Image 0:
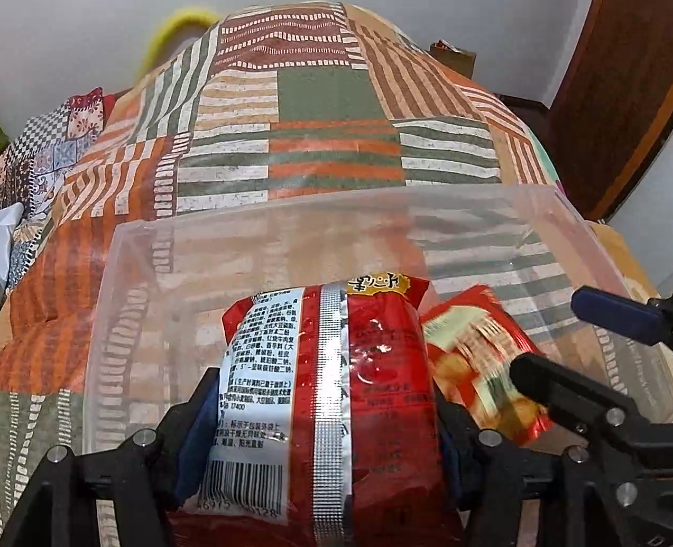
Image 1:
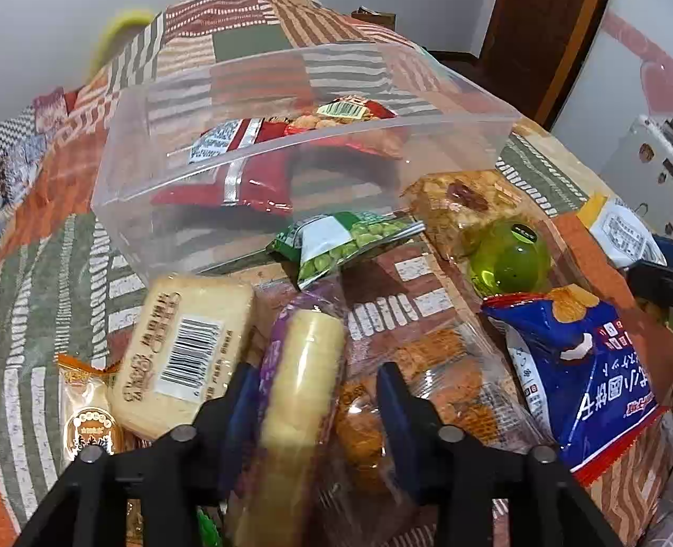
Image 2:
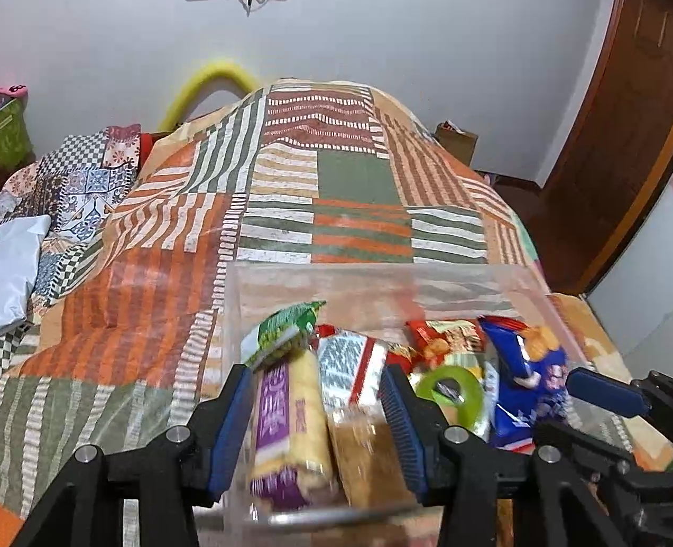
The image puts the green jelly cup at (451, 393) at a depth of 165 mm.
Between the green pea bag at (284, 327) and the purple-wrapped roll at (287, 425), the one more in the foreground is the purple-wrapped roll.
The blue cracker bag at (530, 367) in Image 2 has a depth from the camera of 182 mm.
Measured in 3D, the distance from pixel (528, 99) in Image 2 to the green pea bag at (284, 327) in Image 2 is 2114 mm.
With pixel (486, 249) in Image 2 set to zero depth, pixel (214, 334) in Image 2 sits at -161 mm.
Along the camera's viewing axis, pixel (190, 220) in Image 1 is 142 mm out.
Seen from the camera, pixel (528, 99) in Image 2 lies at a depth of 1519 mm.
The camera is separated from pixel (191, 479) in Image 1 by 59 mm.
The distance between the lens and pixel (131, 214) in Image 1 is 121 mm.
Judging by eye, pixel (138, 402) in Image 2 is 184 mm from the camera.
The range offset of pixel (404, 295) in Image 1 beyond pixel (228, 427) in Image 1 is 94 mm.
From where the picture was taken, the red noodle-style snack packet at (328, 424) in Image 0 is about 80 mm away.
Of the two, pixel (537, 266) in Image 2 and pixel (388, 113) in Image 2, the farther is pixel (388, 113) in Image 2.
